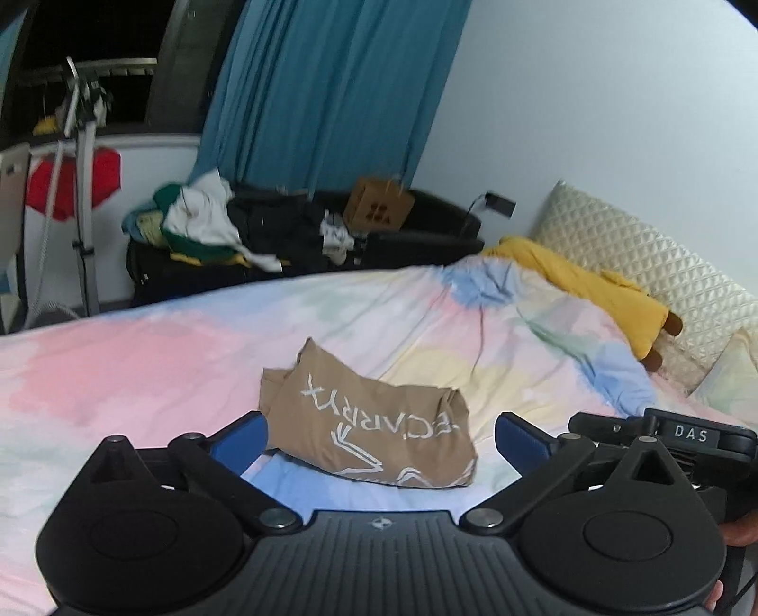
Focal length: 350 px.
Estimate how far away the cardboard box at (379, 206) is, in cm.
195.4
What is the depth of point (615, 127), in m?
1.141
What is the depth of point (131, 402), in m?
0.396
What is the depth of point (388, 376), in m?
0.636
